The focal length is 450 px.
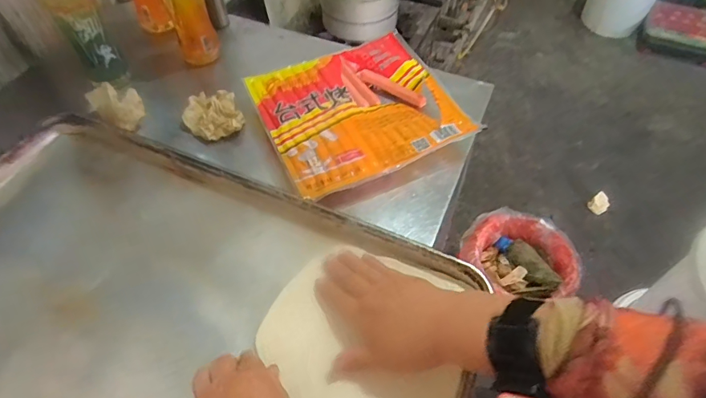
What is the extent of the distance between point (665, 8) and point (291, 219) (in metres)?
2.364

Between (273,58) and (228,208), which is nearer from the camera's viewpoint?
(228,208)

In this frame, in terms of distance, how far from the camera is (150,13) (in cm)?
84.7

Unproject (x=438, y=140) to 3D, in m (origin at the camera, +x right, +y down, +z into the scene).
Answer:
(0.125, -0.086, 0.656)

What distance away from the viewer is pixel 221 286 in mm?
487

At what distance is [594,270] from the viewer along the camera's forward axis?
1.462m

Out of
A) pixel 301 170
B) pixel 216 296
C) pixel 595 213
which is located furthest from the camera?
pixel 595 213

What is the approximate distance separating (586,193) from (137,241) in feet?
5.419

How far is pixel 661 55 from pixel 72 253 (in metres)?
2.498

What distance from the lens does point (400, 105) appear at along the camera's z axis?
28.18 inches

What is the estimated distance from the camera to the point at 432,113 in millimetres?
734

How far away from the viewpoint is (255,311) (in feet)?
1.545

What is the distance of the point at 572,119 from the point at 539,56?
0.489 metres

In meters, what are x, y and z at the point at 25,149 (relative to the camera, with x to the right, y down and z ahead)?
(-0.418, -0.063, 0.573)

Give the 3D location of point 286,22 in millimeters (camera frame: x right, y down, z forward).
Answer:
(-238, -626, 1597)

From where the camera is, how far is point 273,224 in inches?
20.68

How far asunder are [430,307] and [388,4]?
1.224m

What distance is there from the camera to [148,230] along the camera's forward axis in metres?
0.522

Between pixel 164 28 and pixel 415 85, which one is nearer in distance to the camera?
pixel 415 85

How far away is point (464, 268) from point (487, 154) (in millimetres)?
1284

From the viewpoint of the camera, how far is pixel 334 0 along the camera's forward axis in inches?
53.89

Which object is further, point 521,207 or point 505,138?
point 505,138

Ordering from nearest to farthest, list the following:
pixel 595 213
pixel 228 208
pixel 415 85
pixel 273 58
1. pixel 228 208
2. pixel 415 85
3. pixel 273 58
4. pixel 595 213
